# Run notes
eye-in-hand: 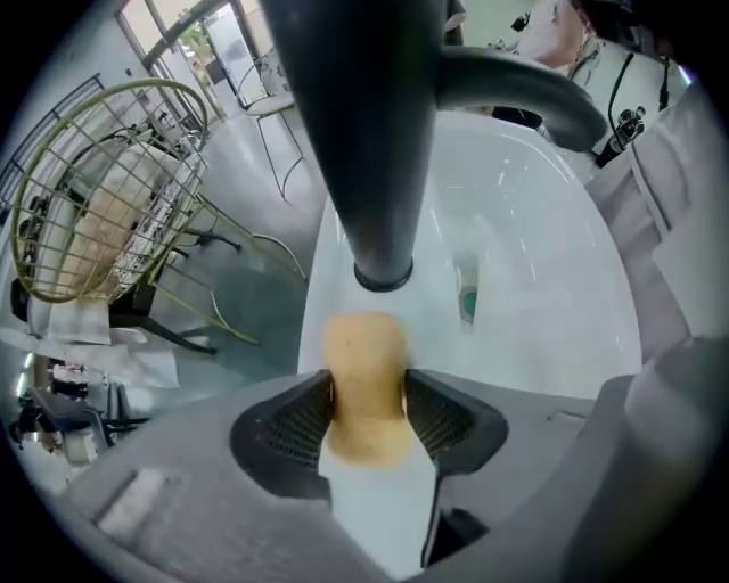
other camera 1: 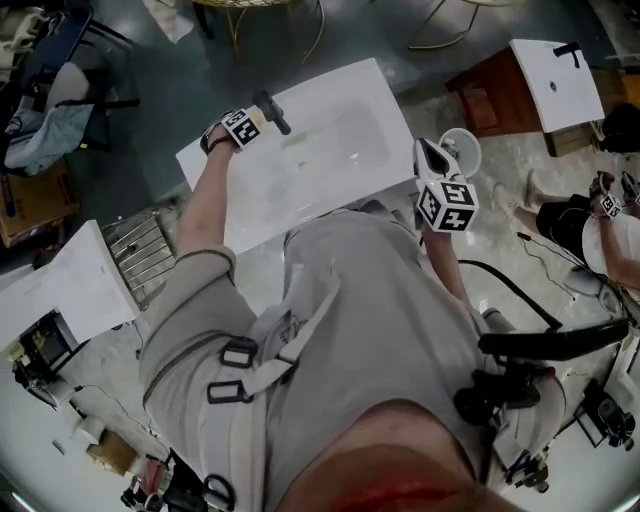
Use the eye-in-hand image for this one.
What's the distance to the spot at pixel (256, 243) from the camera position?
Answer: About 76.2 centimetres.
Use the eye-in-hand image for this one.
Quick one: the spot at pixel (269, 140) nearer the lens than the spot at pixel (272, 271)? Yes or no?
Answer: no
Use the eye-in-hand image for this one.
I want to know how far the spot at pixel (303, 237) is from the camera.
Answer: Maybe 73.9 centimetres.
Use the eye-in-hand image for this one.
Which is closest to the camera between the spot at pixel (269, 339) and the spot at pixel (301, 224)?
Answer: The spot at pixel (269, 339), by the look of it.
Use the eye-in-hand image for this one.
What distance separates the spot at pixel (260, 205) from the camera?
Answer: About 86.4 centimetres from the camera.
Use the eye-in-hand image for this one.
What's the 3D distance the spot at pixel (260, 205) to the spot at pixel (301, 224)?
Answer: Around 37.8 centimetres.
